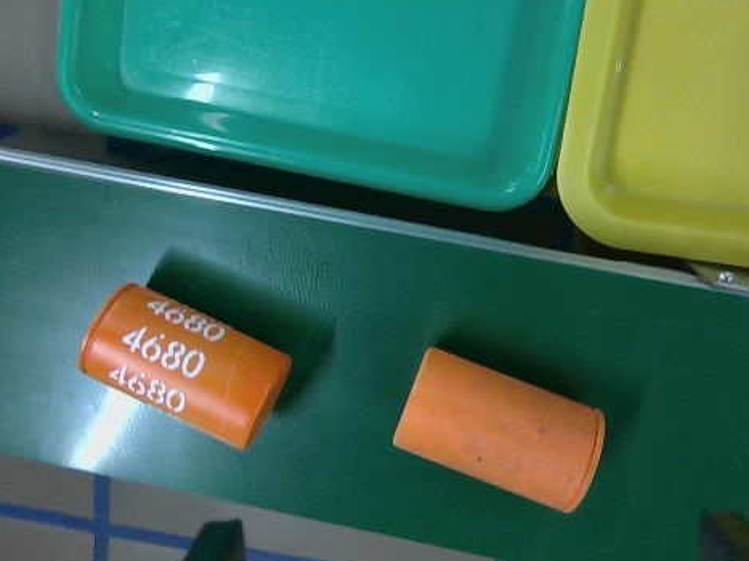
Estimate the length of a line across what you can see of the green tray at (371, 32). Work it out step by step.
Real size ≈ 25.1 cm
Edge pixels: (60, 44), (574, 44)
Size in the image = 574 - 60 = 514 px
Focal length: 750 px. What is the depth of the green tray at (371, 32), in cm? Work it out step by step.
Depth = focal length * real size / size in the image = 750 * 25.1 / 514 = 36.6 cm
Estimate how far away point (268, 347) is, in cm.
33.5
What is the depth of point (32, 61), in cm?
39.7
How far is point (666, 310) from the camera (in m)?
0.321
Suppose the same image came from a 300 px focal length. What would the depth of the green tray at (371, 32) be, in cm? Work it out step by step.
Depth = focal length * real size / size in the image = 300 * 25.1 / 514 = 14.6 cm
